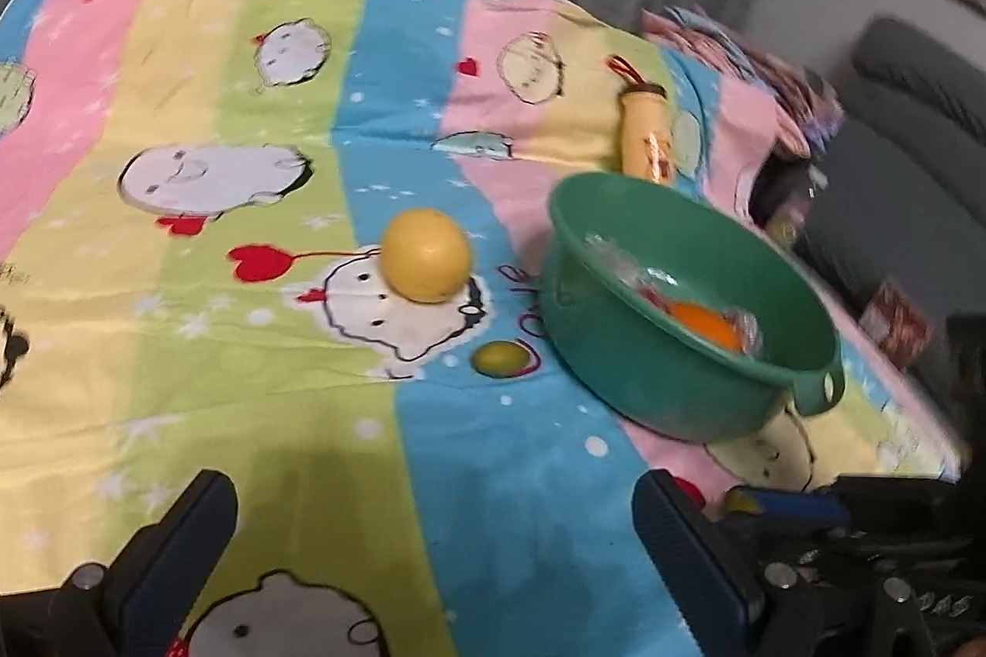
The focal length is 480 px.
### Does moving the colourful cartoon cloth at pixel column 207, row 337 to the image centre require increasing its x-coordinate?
Yes

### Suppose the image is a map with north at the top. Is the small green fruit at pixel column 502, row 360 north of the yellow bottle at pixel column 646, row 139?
No

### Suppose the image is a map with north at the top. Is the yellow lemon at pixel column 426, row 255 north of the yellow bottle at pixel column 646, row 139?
No

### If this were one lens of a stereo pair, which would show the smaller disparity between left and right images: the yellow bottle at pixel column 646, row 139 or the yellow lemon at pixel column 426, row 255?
The yellow bottle

